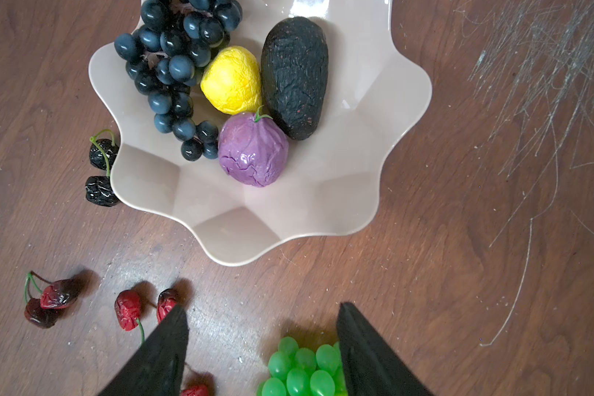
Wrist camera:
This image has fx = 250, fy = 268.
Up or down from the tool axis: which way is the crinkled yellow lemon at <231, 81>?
up
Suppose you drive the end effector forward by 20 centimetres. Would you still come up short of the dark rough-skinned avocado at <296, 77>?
no
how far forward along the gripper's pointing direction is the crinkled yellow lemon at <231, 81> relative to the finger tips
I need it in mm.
150 millimetres
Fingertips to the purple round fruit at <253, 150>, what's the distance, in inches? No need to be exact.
5 inches
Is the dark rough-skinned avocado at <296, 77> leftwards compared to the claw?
no
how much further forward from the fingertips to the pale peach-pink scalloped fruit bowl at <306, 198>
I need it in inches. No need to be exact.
4 inches
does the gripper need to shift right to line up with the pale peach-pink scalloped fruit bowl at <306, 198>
yes
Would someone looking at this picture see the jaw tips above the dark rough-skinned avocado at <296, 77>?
no
